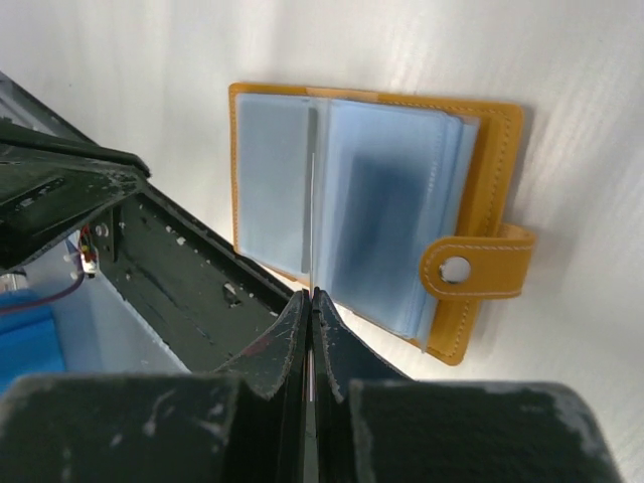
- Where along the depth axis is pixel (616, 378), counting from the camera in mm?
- About 135 mm.
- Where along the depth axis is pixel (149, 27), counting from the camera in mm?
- Maybe 270 mm.
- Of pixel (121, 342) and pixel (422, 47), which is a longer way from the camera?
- It's pixel (121, 342).
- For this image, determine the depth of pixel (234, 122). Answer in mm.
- Roughly 232 mm from the viewpoint.
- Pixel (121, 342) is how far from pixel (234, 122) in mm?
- I'd say 324 mm.
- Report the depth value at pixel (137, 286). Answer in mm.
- Depth: 371 mm.
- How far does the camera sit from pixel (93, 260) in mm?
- The camera is 435 mm from pixel (93, 260).
